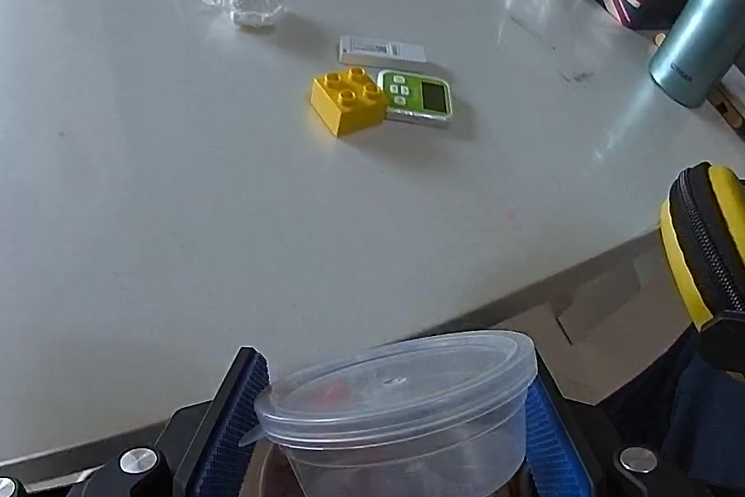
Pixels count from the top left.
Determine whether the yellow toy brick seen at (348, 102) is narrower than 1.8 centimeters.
no
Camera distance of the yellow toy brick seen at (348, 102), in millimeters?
It's 262 millimeters away.
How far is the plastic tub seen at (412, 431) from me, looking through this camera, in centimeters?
Roughly 8.1 centimeters.
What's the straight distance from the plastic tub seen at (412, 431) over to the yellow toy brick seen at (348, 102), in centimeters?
It comes to 21.1 centimeters.
